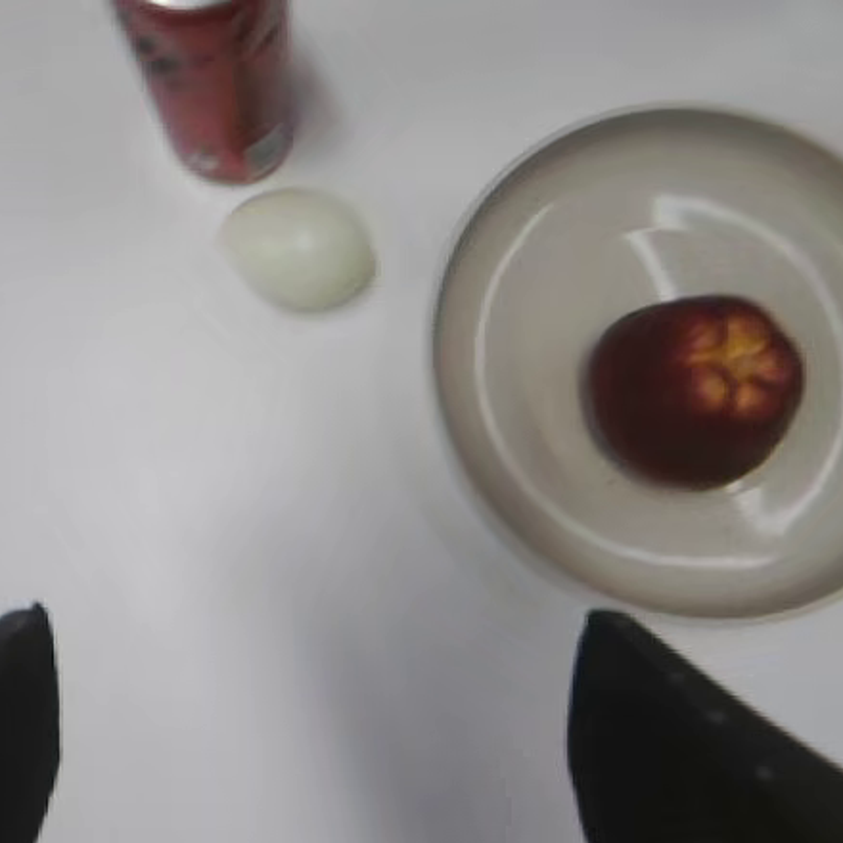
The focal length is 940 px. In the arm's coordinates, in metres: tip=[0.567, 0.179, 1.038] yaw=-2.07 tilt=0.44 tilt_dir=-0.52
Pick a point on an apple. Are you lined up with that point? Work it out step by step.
Apple: at (696, 378)
Going straight down, the gripper lands at: (293, 549)
Offset right in the image ≈ 0.142 m
Offset up in the image ≈ 0.066 m
Image right, in the arm's axes = (cos(yaw), sin(yaw)) = (cos(-2.07), sin(-2.07)) = (-0.479, -0.878)
Image up, in the arm's axes = (-sin(yaw), cos(yaw)) = (0.878, -0.479)
Move = offset right * image right + offset up * image up = 0.142 * (-0.479, -0.878) + 0.066 * (0.878, -0.479) = (-0.010, -0.156) m
New position = tip + move = (0.567, 0.179) + (-0.010, -0.156) = (0.557, 0.023) m
Distance to move = sqrt((-0.010)^2 + (-0.156)^2) = 0.156 m
Lined up (within 0.02 m)? 0.156 >= 0.02, so no
